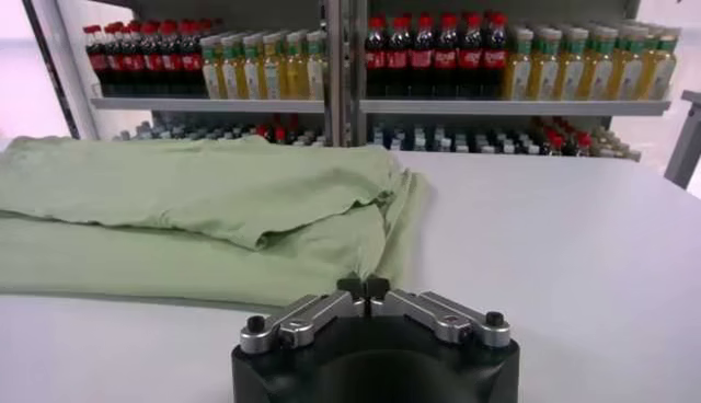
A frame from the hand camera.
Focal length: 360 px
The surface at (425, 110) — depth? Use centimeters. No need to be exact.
111cm
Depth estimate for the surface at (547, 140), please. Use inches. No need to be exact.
46in
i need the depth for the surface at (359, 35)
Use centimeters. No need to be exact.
110cm
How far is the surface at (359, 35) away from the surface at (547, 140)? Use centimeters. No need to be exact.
68cm
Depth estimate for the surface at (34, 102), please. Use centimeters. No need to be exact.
208cm
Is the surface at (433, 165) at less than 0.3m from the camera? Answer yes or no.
no
